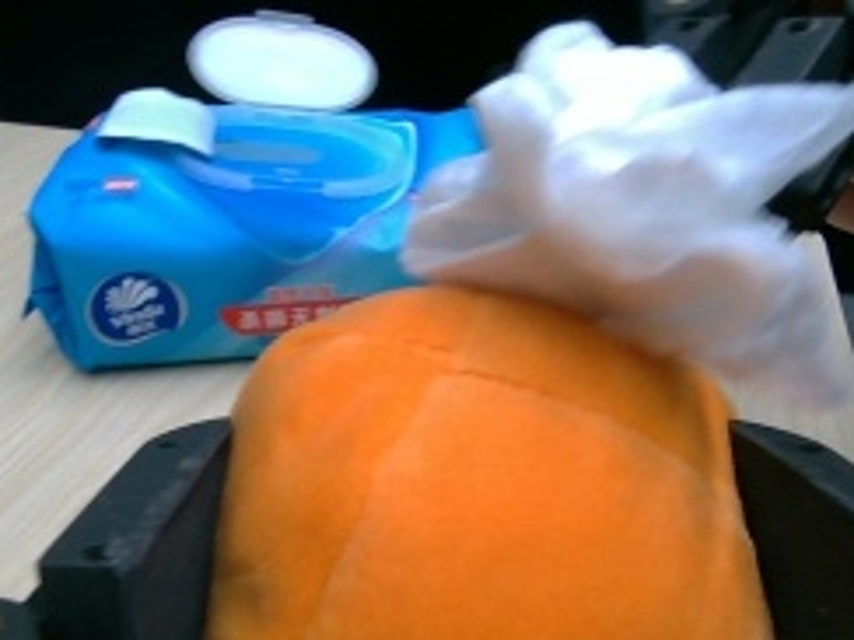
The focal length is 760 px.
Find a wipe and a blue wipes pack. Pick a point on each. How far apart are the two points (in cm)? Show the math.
Wipe: pixel (603, 218), depth ≈ 7.8 cm
Blue wipes pack: pixel (222, 211), depth ≈ 28.1 cm
Gap across the image ≈ 10.6 cm
Depth gap = 28.1 − 7.8 = 20.3 cm
Straight-line distance = √(gap across the image² + depth gap²) = √(10.6² + 20.3²) = 22.9 cm
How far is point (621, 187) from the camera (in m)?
0.08
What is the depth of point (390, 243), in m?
0.29
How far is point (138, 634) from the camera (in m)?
0.07
